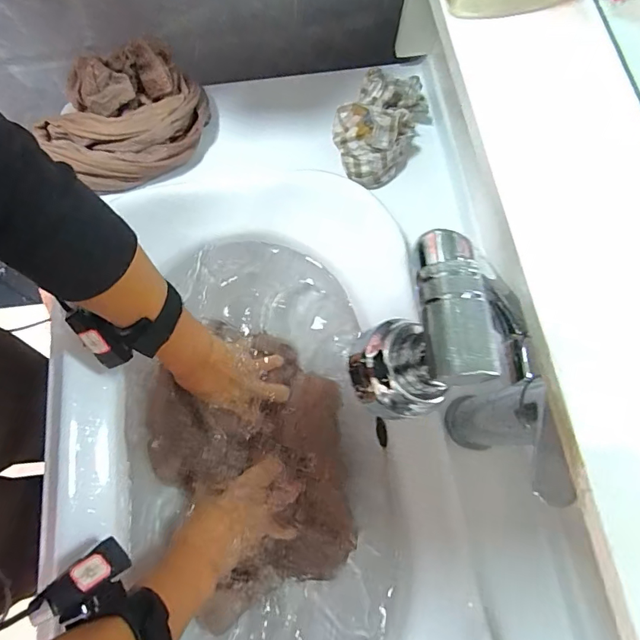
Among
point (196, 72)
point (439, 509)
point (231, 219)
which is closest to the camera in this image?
point (439, 509)

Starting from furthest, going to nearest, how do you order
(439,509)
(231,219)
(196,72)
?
(196,72), (231,219), (439,509)

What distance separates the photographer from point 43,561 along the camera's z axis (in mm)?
368

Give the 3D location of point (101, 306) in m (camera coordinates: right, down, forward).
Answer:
(-0.178, -0.011, 0.349)

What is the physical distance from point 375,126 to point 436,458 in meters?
0.339

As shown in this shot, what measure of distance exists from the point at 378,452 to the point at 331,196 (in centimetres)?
27.0

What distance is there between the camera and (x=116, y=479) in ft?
1.373

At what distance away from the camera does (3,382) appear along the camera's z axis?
1.707 ft

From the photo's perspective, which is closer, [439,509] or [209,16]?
[439,509]

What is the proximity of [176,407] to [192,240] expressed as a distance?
0.188 meters

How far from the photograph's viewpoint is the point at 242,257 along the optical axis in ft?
1.710

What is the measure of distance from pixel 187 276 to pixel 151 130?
0.166m

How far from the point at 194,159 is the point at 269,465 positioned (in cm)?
36.2

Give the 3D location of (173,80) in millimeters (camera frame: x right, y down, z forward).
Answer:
(-168, -271, 487)

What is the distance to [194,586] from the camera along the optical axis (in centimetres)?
40.1

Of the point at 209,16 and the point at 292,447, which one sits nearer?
the point at 292,447

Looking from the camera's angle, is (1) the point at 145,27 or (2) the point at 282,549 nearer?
(2) the point at 282,549

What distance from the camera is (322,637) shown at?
0.442 meters

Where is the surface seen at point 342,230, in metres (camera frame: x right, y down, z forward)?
(0.020, -0.099, 0.497)

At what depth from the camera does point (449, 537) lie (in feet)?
1.443

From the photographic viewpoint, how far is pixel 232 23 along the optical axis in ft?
1.796

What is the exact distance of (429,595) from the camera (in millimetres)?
433

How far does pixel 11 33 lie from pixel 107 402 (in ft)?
1.505
